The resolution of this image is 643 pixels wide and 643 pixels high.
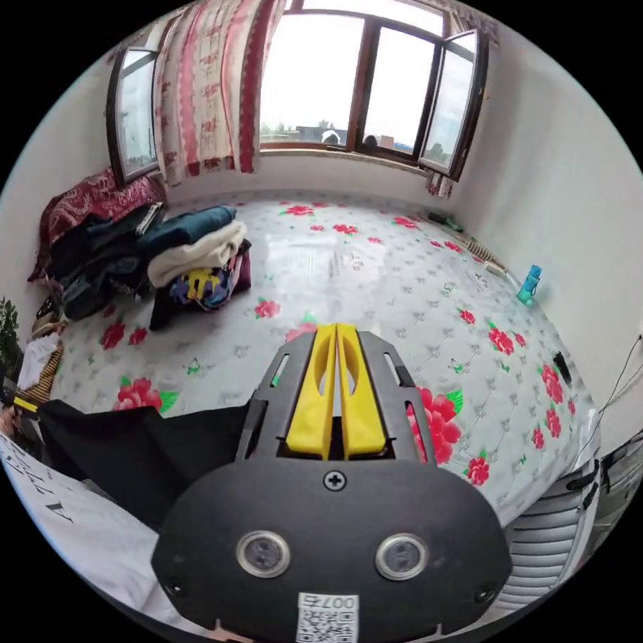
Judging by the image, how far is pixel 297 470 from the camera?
46 mm

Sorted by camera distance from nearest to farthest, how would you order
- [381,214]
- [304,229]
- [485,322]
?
[485,322]
[304,229]
[381,214]

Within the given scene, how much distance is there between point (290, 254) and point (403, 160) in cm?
153.7

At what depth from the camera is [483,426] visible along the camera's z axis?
394 mm

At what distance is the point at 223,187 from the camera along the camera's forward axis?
135.0 centimetres

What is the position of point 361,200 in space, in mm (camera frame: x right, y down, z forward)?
(342, -1043, 1490)

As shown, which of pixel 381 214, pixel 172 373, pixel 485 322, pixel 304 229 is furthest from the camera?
pixel 381 214

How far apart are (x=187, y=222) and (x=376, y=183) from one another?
154.8cm

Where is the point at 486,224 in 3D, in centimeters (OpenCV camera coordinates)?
(130.1, -78.6, 110.9)

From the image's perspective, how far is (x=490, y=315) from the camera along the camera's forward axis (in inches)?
27.99

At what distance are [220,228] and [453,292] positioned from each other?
0.971 m

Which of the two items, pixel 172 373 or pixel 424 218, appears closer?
pixel 172 373

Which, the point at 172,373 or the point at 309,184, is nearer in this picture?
the point at 172,373

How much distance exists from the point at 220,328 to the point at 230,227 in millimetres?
326

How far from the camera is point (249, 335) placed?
1.837 feet

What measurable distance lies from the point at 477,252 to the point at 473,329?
89.4 cm

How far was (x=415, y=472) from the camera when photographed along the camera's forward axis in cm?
4.2

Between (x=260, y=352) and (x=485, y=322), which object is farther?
(x=485, y=322)

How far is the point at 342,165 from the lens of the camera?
1274mm

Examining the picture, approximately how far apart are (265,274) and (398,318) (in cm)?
52.9

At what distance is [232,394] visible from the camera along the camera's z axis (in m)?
0.441

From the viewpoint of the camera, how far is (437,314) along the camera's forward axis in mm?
678

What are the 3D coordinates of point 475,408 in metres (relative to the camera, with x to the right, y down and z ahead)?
(0.453, 0.253, 0.435)
